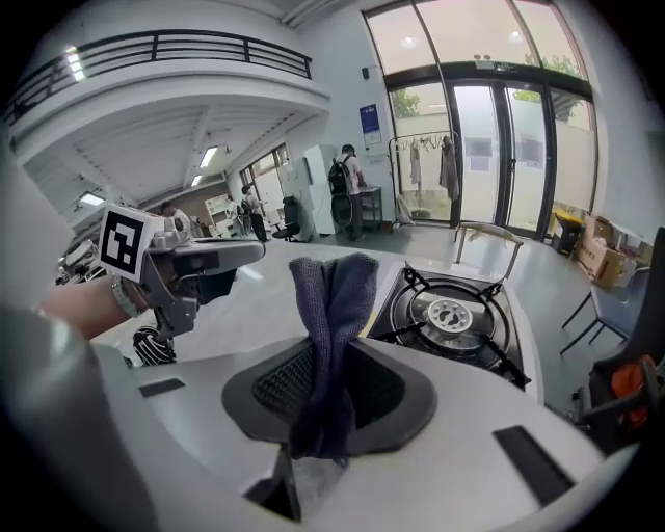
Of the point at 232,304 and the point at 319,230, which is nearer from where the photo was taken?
the point at 232,304

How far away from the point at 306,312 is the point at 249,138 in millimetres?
4840

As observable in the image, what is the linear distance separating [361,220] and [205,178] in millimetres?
5562

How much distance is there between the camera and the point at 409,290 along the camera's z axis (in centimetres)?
26.2

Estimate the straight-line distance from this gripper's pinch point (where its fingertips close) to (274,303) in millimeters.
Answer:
359

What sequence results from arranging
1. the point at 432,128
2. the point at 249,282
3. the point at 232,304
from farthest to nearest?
the point at 432,128 → the point at 249,282 → the point at 232,304

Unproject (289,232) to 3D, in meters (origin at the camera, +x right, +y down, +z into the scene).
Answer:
(-0.929, -0.630, 3.267)

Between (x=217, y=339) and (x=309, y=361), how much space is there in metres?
0.397

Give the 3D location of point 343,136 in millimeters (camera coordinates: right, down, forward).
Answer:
(184, -2199, 2343)

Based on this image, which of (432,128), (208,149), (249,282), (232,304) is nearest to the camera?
(232,304)

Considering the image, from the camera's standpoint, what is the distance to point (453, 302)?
212 mm

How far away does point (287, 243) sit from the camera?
2.760 ft

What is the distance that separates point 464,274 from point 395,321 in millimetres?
188

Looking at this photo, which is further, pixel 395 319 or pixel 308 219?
pixel 308 219

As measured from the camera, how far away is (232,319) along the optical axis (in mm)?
387

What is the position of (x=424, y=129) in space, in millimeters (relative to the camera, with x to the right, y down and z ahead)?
(1415, -2050, 1804)

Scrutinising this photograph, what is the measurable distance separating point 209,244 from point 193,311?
8.5 cm

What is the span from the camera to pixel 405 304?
0.237m

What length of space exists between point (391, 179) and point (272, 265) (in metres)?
2.444

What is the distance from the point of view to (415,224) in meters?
2.406

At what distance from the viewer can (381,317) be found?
0.226 meters

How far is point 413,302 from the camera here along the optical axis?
0.756 feet

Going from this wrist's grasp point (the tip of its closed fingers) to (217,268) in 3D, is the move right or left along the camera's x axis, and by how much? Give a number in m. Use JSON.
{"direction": "left", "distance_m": 0.121}

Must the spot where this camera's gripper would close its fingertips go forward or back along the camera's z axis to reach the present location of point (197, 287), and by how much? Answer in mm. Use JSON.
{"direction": "forward", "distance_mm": 66}

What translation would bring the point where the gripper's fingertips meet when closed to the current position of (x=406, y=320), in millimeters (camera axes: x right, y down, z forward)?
(115, 33, 105)

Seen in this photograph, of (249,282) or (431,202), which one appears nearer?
(249,282)

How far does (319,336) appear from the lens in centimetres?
8.6
